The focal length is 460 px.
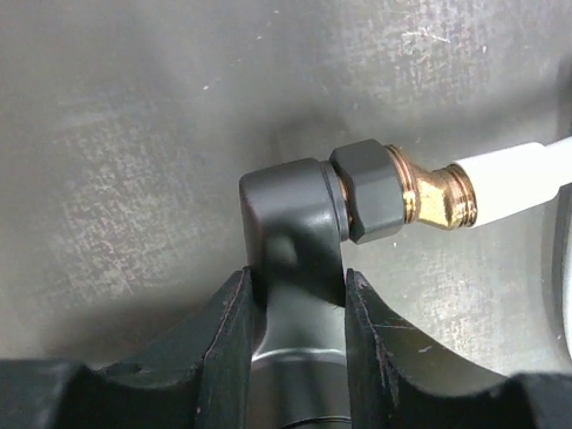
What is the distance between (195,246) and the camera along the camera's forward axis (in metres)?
0.179

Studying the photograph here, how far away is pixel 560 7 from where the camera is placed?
0.154 meters

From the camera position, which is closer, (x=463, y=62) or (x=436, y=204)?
(x=436, y=204)

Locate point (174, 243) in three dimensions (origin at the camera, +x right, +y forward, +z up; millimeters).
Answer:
(-43, 177, -11)

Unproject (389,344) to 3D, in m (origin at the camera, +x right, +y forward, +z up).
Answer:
(0.020, 0.088, -0.025)

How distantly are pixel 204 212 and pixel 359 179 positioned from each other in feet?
0.229

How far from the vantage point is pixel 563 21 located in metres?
0.156

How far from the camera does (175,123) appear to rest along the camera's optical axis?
0.156 m

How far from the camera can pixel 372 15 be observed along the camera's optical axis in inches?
5.81

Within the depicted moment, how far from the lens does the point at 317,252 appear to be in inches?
5.11

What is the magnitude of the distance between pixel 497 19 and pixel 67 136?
149mm

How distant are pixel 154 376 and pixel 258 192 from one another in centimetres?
6.6

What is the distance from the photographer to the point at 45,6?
0.135m

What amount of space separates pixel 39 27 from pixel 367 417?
14.1cm

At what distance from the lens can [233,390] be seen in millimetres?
109

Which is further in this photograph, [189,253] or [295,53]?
[189,253]

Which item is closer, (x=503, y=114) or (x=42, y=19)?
(x=42, y=19)

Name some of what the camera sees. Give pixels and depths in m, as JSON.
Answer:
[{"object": "white hose", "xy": [525, 171], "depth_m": 0.137}, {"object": "black T-shaped fitting", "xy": [288, 206], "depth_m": 0.124}]
